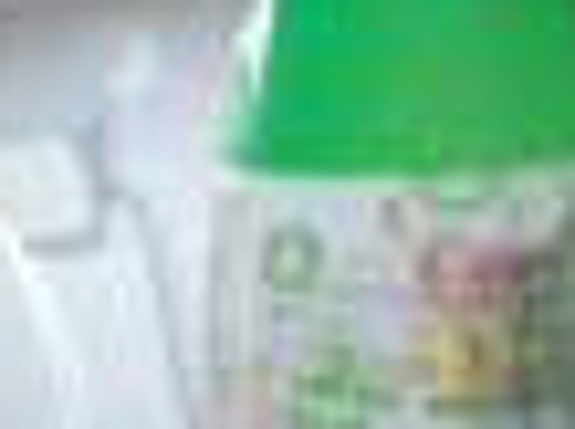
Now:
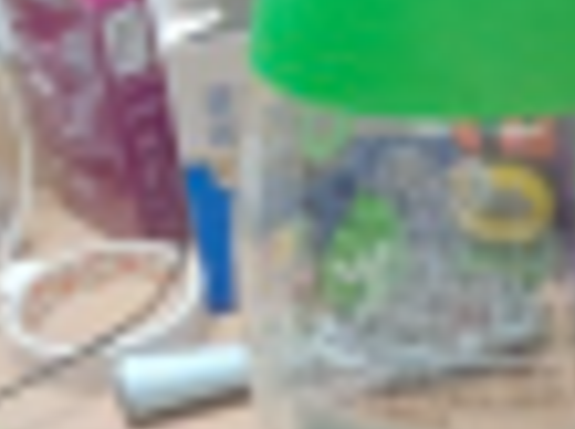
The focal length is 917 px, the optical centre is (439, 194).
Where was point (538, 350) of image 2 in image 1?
moved
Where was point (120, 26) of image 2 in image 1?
out of view
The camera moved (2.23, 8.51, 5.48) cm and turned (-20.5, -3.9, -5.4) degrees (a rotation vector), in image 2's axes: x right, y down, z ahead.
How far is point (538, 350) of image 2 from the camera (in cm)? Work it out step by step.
Same point in image 1: it moved, so can't triangulate
Estimated depth ≈ 9.4 cm
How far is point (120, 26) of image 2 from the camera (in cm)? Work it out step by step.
Same point in image 1: out of view, so can't triangulate
Estimated depth ≈ 39.7 cm
